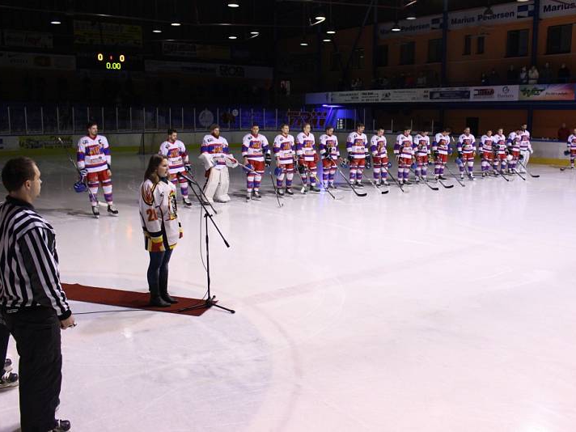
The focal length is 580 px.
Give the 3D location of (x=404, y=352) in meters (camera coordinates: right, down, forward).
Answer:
(0.85, 1.00, 4.21)

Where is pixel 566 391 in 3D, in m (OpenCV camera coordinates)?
(1.76, 1.11, 3.60)

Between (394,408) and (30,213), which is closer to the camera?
(30,213)

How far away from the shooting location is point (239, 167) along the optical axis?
17911mm

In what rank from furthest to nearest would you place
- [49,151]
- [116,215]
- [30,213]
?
[49,151], [116,215], [30,213]

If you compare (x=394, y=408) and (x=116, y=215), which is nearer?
(x=394, y=408)

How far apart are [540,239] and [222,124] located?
2015 cm

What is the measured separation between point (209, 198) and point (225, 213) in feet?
4.29

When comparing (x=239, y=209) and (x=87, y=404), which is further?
(x=239, y=209)

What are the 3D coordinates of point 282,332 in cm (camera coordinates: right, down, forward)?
(-4, 93, 461)

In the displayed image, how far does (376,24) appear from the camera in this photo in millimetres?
28850

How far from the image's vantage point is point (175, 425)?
127 inches

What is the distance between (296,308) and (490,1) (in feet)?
75.3

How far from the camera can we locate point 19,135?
68.5 ft

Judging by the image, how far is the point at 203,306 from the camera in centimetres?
517

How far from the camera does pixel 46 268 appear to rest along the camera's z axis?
108 inches

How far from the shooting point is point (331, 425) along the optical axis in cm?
322

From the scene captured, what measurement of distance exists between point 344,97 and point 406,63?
368 centimetres

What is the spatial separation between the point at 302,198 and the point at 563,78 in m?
13.9

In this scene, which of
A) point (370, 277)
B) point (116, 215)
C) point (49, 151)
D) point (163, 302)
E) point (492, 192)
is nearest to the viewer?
point (163, 302)

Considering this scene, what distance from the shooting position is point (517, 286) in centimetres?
585

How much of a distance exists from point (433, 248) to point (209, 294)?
3336 mm

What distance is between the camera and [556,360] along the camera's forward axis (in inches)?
160
